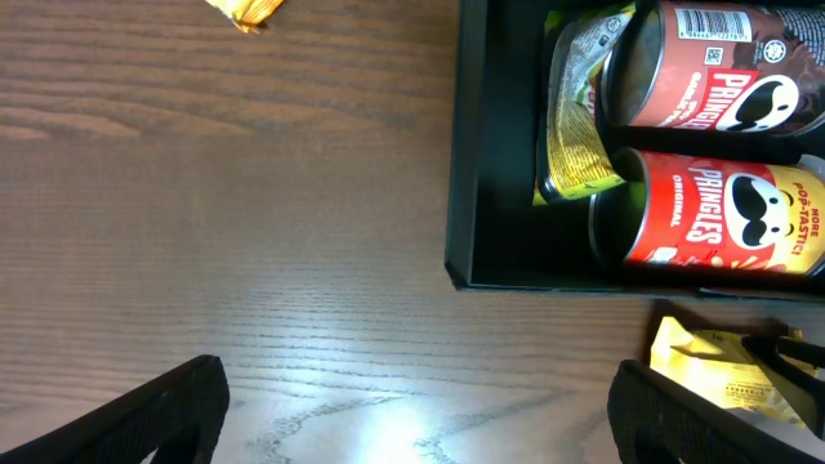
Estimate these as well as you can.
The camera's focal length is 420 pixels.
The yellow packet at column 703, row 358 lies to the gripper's right.
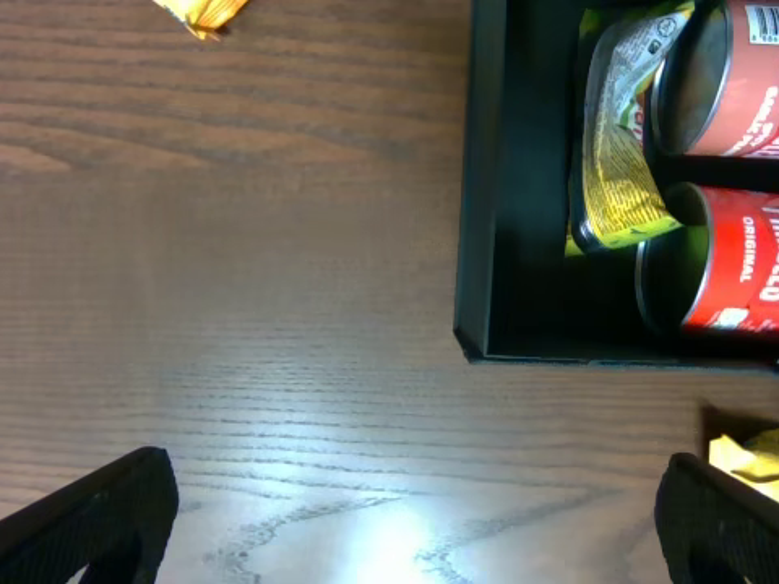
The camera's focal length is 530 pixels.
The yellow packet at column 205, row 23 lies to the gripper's left.
